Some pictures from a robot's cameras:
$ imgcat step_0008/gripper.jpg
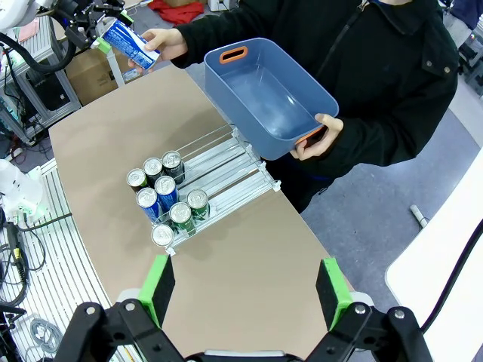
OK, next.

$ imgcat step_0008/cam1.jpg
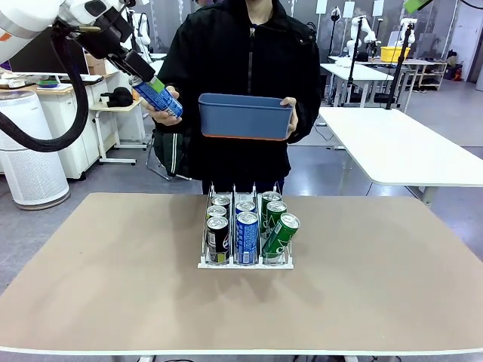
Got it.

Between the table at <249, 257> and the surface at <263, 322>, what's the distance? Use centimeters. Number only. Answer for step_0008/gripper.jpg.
18.6
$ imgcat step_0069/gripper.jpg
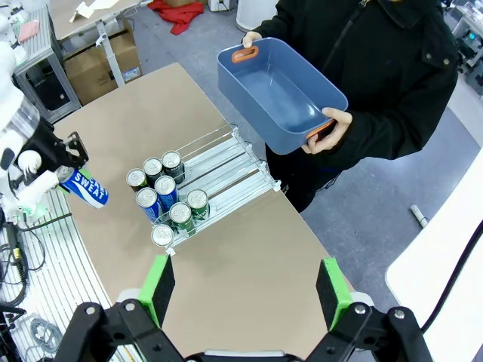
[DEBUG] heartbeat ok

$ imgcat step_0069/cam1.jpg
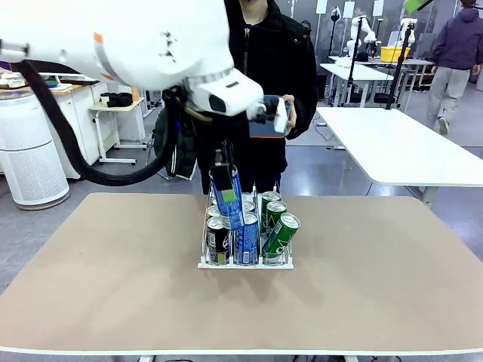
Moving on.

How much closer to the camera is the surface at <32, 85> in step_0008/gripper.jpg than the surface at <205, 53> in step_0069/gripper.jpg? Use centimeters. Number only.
79.2
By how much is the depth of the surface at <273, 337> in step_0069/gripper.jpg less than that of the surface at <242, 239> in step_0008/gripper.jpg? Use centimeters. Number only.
10.4
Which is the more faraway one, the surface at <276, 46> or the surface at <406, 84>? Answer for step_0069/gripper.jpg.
surface at <276, 46>
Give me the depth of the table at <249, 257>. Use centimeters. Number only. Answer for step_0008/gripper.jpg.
72.9
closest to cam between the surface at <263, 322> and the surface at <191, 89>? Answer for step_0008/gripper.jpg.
surface at <263, 322>
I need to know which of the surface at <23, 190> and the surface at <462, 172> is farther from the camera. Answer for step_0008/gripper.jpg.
surface at <462, 172>
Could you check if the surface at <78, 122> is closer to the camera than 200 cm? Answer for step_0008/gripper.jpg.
Yes.
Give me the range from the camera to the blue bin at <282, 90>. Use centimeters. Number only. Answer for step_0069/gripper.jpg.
65.6
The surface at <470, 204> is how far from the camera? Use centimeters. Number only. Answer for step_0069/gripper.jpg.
84.8
